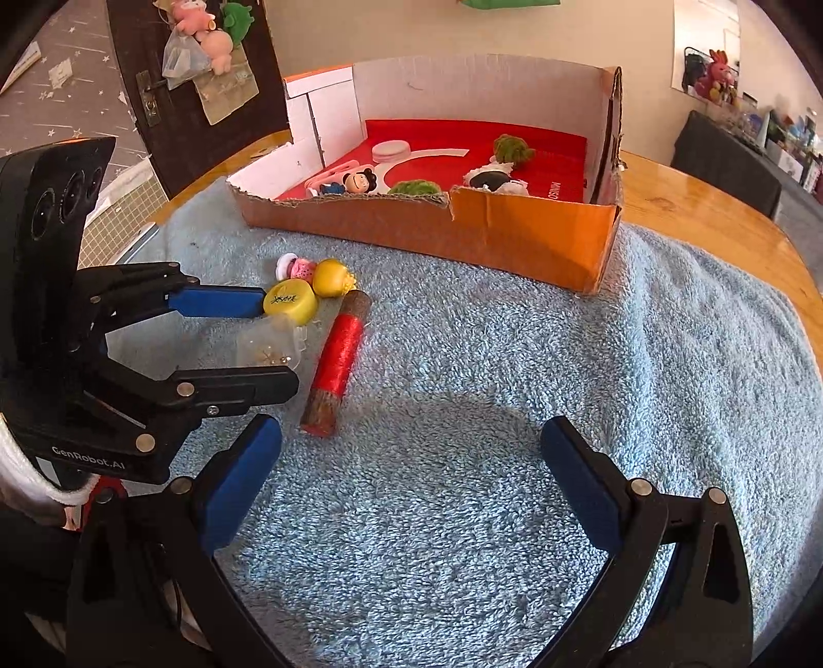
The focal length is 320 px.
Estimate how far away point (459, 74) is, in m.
0.244
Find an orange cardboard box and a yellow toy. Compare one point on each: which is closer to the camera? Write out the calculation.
Orange cardboard box: at (550, 240), depth ≈ 12.9 cm
Yellow toy: at (333, 279), depth ≈ 16.4 cm
Depths: 12.9 < 16.4
Answer: orange cardboard box
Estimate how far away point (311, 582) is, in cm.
8.3
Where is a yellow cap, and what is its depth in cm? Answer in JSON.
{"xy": [292, 298], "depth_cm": 16.0}
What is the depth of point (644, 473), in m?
0.089
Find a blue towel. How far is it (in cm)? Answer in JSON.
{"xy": [421, 536], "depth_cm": 9.3}
